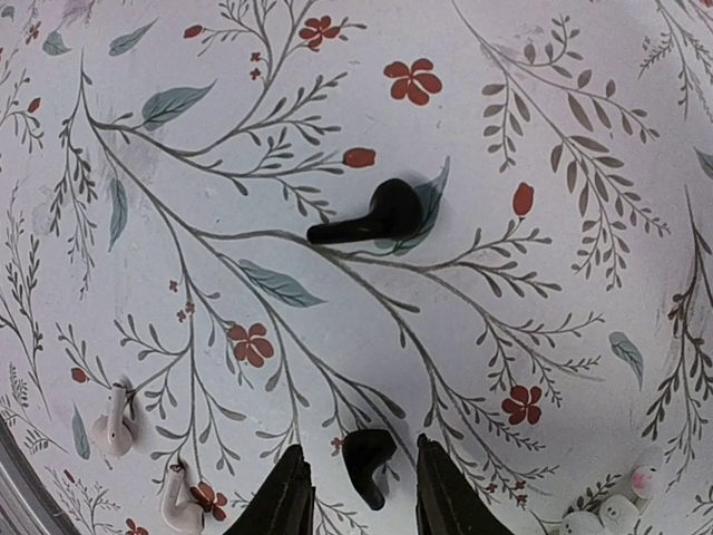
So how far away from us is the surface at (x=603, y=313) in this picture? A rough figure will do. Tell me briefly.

I'd say 0.10 m.

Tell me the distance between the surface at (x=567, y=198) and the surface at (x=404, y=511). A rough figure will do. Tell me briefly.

Best guess: 0.11 m.

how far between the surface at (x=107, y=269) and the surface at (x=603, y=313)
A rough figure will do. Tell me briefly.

About 0.17 m.

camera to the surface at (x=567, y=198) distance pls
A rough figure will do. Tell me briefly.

The surface at (x=567, y=198) sits about 0.10 m away.

